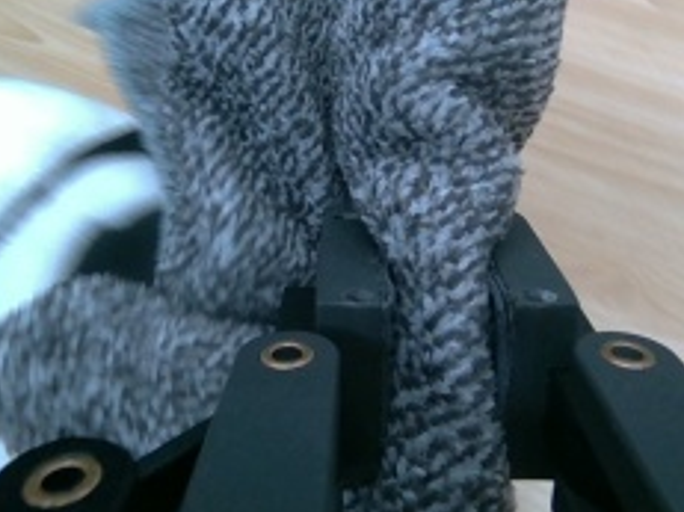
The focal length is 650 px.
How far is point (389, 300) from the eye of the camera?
8.0 cm

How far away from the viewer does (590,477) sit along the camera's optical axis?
0.227 ft

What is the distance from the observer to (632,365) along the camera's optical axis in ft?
0.233

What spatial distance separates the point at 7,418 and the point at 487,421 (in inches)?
2.75

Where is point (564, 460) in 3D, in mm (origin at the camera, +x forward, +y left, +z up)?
(76, -26, -24)

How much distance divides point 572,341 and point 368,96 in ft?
0.137

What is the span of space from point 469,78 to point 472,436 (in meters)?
0.046

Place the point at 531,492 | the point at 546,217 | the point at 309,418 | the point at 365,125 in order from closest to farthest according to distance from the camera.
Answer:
the point at 309,418 < the point at 365,125 < the point at 531,492 < the point at 546,217

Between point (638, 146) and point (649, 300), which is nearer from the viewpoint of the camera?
point (649, 300)

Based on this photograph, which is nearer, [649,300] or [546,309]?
[546,309]

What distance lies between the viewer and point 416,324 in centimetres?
8.2

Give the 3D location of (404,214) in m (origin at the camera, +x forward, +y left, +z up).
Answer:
(0.085, -0.008, 0.006)

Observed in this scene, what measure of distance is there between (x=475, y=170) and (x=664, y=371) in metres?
0.034

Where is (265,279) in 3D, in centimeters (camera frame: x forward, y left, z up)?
(10.3, 1.2, -0.4)

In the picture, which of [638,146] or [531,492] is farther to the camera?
[638,146]

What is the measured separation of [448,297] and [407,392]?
13 millimetres

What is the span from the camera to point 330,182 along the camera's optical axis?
102mm

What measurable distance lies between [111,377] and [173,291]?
0.018 m

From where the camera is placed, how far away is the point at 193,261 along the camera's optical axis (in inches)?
4.09

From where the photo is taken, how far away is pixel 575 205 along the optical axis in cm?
27.4

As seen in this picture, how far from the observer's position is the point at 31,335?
100 mm

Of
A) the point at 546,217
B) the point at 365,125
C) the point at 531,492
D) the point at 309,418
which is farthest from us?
the point at 546,217

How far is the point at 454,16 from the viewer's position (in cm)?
8.3
